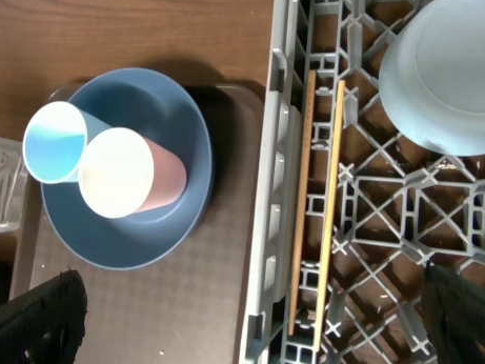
distance, fingertips to the pale blue bowl seen at [481, 63]	21.4 cm
